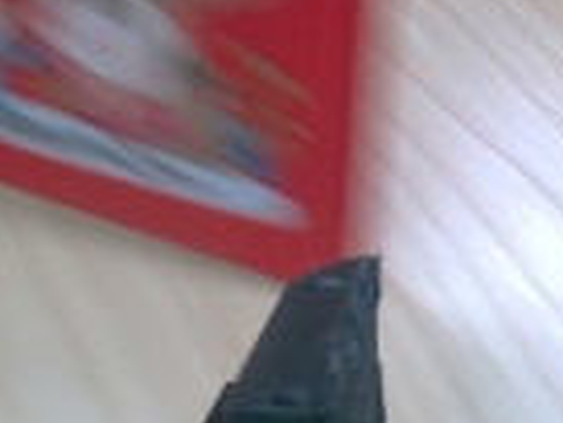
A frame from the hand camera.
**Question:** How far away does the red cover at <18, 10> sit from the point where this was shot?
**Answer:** 192 mm

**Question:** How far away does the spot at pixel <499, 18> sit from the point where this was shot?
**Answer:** 215 mm

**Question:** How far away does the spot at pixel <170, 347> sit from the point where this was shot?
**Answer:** 198 mm

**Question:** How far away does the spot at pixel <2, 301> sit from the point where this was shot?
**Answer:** 216 mm

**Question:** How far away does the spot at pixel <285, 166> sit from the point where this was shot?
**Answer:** 178 mm

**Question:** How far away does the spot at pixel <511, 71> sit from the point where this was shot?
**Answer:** 207 mm

